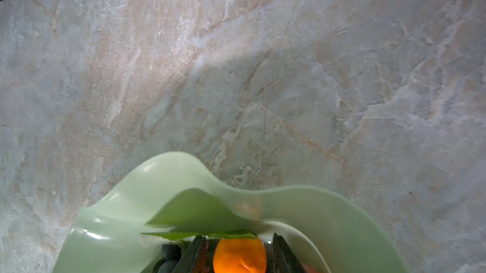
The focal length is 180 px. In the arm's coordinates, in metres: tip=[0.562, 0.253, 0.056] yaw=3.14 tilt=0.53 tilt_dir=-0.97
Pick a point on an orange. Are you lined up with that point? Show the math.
Orange: at (239, 261)
Where the gripper would land: (241, 235)
Error right in the picture ≈ 0.000 m
Error up in the picture ≈ -0.012 m
Picture right, in the arm's axes = (cos(yaw), sin(yaw)) = (cos(3.14), sin(3.14)) = (-1.000, 0.002)
Picture up, in the arm's axes = (-sin(yaw), cos(yaw)) = (-0.002, -1.000)
Move = error right · picture right + error up · picture up = 0.000 · (-1.000, 0.002) + (-0.012) · (-0.002, -1.000) = (0.000, 0.012) m
Target = tip + move = (0.562, 0.253) + (0.000, 0.012) = (0.562, 0.265) m
Length of the move = √(0.000² + 0.012²) = 0.012 m
Lined up (within 0.02 m)? 0.012 < 0.02, so yes
